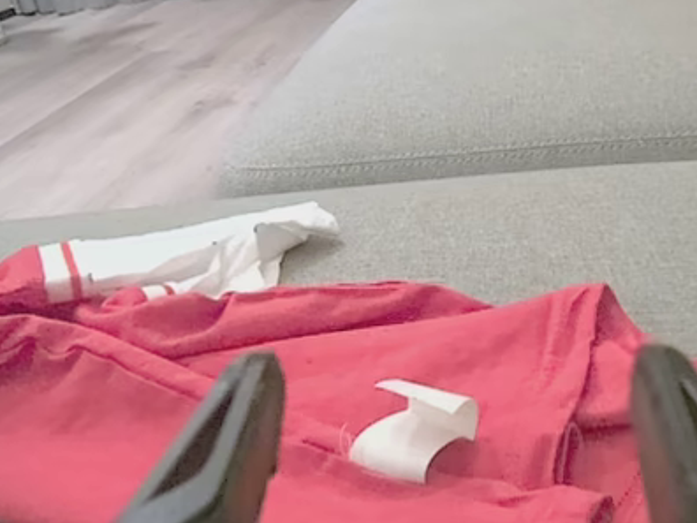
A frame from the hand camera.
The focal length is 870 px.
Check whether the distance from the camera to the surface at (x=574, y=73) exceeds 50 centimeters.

yes

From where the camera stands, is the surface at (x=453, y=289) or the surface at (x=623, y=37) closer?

the surface at (x=453, y=289)

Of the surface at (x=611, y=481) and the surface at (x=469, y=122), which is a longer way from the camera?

the surface at (x=469, y=122)

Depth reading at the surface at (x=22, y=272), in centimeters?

33.9 centimeters

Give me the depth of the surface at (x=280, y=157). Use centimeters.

69.2 centimeters

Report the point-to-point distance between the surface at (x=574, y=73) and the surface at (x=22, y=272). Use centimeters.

49.1 centimeters

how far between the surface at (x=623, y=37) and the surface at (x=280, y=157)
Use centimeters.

32.0 centimeters

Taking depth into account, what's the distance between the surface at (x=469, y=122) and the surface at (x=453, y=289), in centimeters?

37.1 centimeters

